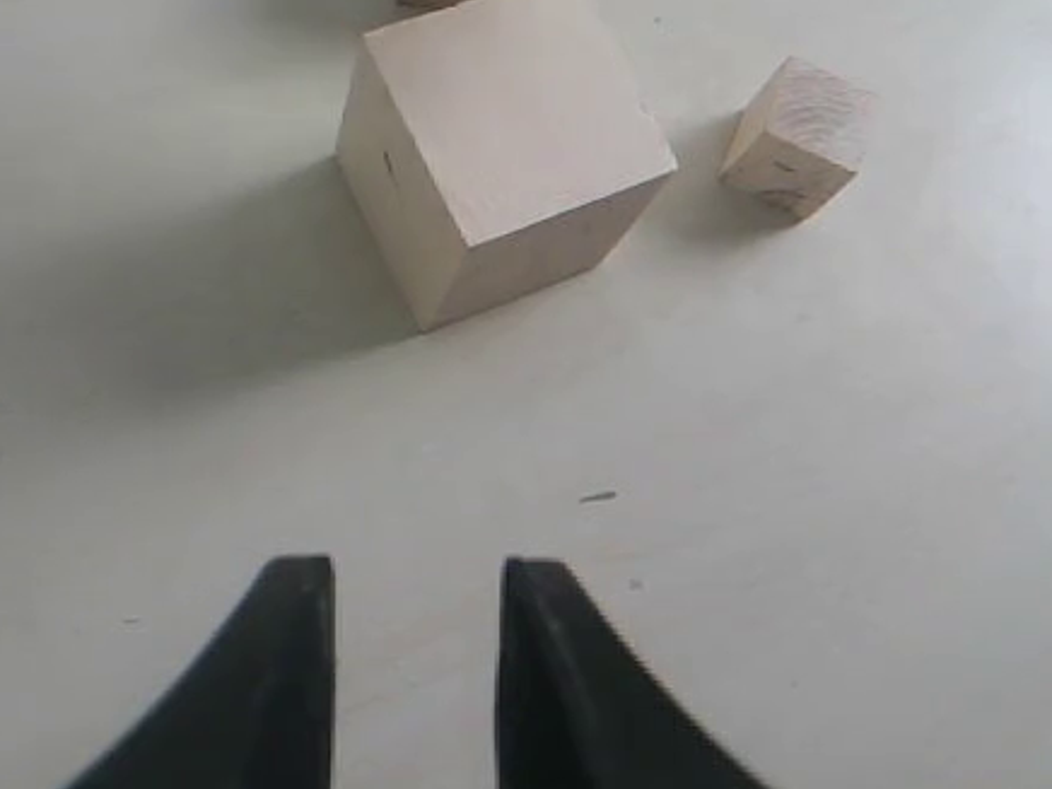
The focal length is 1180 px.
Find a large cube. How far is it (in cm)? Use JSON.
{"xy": [500, 148], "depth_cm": 37.3}
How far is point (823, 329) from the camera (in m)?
0.461
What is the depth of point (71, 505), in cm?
39.0
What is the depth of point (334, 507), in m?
0.404
